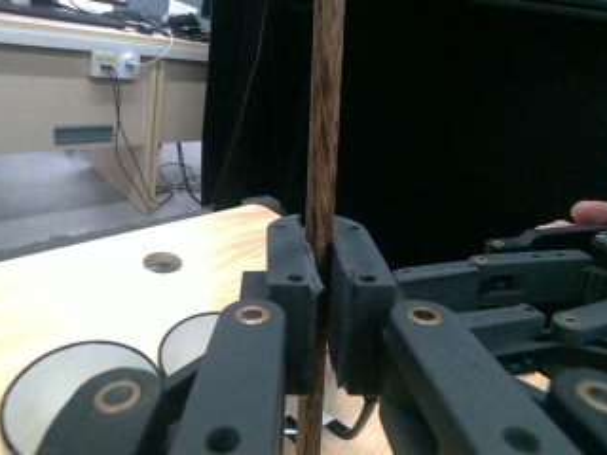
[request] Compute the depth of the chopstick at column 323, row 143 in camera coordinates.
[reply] 91 mm
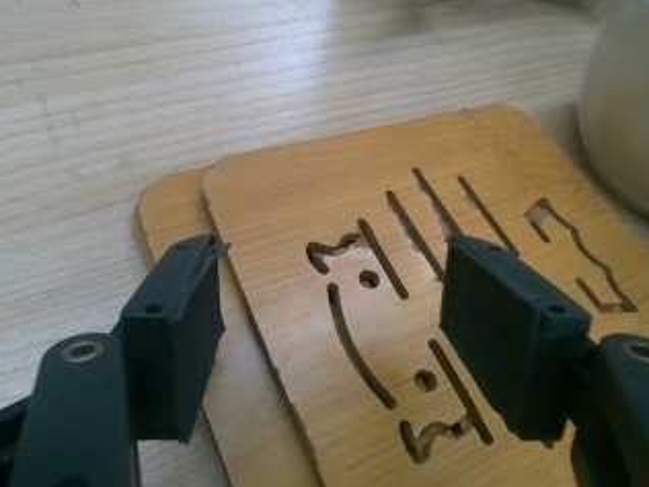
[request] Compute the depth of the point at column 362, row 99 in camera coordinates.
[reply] 192 mm
